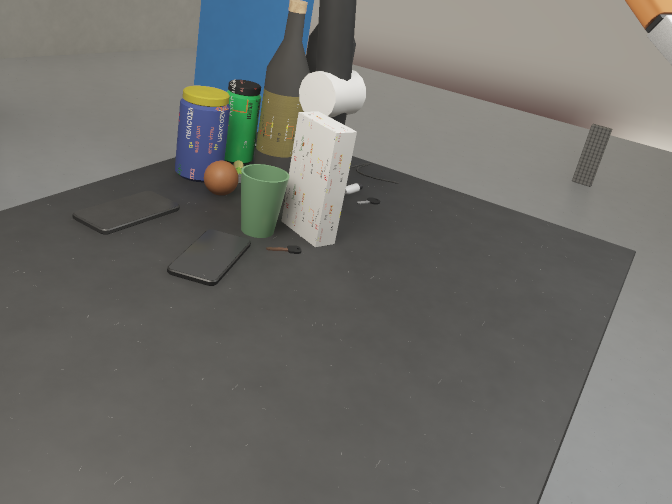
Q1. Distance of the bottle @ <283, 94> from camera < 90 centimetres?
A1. no

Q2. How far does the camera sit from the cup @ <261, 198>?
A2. about 97.3 centimetres

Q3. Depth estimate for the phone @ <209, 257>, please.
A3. about 91.0 centimetres

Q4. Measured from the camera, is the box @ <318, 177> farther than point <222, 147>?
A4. no

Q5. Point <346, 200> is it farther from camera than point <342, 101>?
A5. yes

